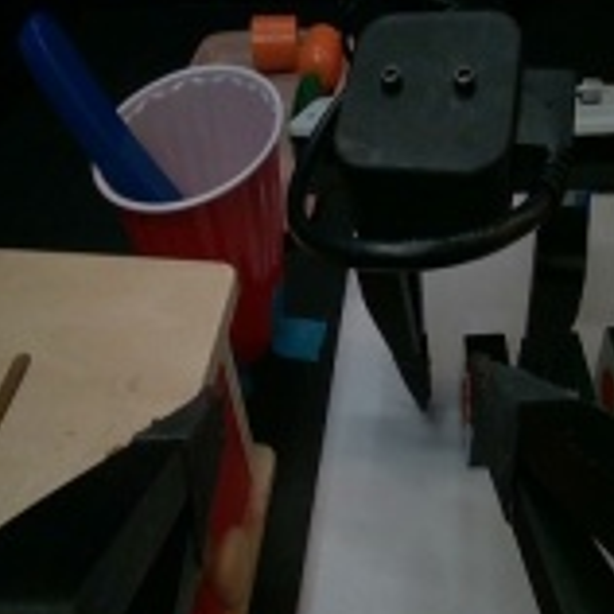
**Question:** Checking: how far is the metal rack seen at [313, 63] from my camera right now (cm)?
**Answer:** not visible

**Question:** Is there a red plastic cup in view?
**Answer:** yes

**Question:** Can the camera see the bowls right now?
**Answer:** no

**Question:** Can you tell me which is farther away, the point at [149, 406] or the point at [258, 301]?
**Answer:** the point at [258, 301]

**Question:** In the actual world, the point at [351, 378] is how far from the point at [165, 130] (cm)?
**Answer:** approximately 13.0 centimetres

